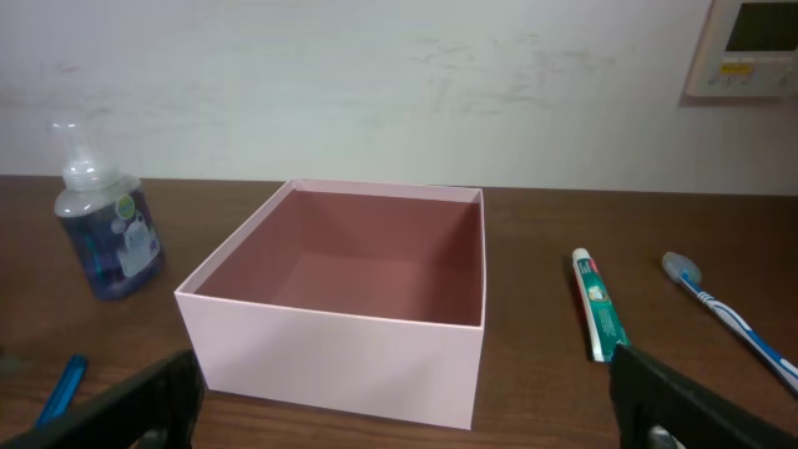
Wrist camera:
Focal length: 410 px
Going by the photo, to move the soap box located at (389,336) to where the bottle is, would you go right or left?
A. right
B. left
B.
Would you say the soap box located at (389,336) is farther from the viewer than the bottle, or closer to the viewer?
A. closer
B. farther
A.
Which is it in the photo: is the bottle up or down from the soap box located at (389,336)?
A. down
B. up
B.
